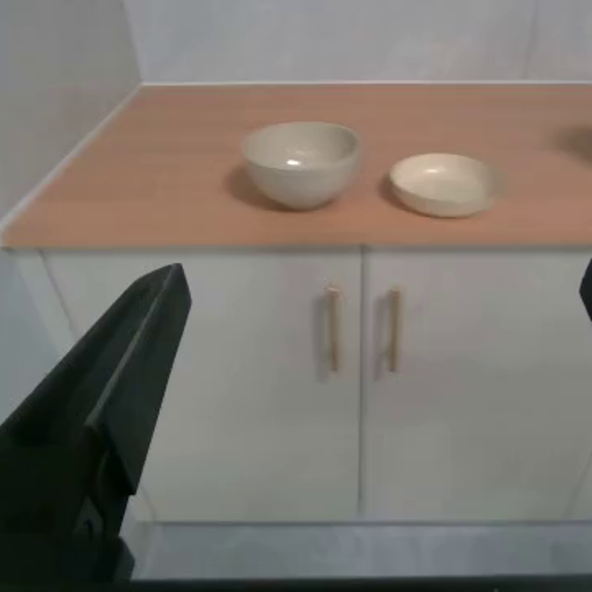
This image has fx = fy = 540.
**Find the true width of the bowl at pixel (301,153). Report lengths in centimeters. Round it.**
Around 12 centimeters, I'd say.

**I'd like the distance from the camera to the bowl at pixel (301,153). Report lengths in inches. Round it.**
Roughly 27 inches.

